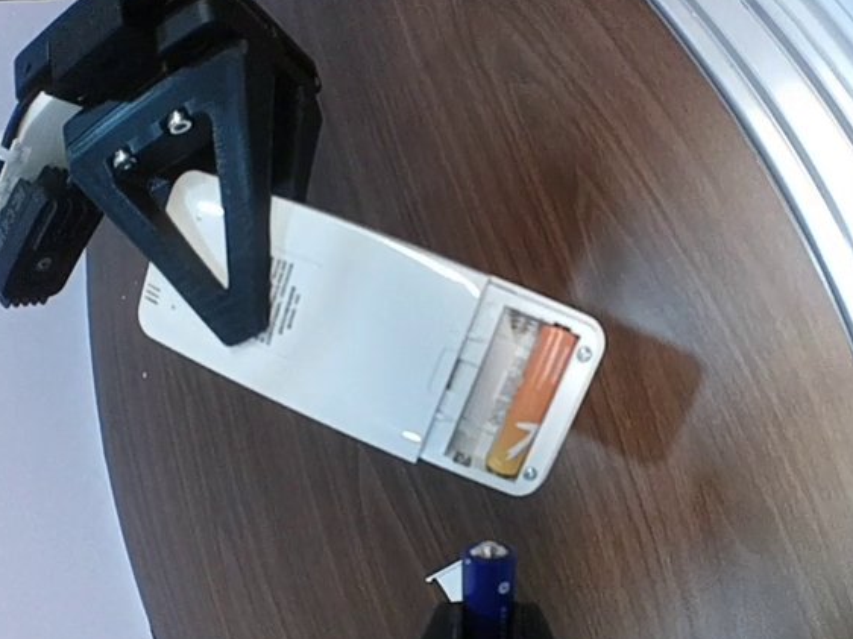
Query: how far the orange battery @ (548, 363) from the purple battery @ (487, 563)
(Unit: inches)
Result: About 2.4 in
